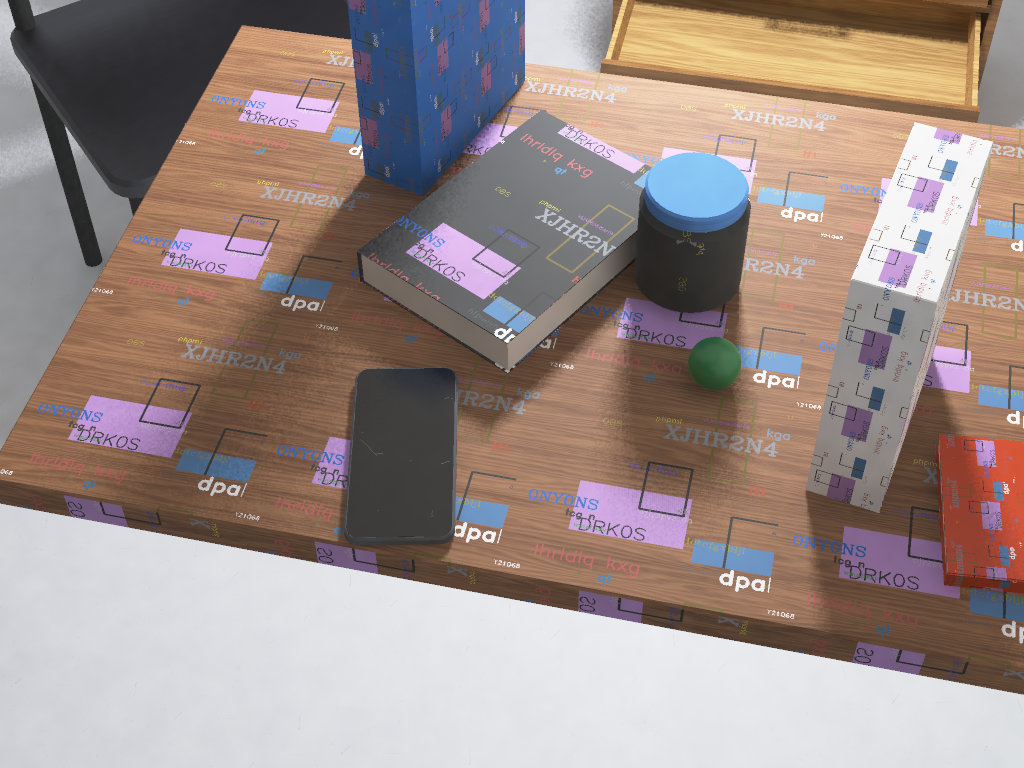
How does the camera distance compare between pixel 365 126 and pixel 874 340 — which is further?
pixel 365 126

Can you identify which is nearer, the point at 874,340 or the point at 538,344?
the point at 874,340

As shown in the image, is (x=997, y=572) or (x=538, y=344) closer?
(x=997, y=572)

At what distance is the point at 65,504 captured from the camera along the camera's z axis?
1126 millimetres

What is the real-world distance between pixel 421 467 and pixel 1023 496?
42.1 cm

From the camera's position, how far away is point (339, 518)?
3.606 feet

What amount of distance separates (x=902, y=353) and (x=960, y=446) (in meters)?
0.171

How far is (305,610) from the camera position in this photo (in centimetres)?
210.2

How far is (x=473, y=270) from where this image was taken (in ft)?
3.980

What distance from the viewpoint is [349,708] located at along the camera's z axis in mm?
2003

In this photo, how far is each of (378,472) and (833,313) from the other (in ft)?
1.255

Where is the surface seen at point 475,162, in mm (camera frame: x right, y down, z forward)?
(-30, -183, 1297)

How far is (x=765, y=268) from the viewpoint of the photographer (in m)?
1.260

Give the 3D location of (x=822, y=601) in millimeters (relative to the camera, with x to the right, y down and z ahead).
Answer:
(208, 146, 1050)

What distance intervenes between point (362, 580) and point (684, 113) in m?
0.967

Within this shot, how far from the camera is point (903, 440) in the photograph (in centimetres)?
113.4

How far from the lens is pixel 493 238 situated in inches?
48.68
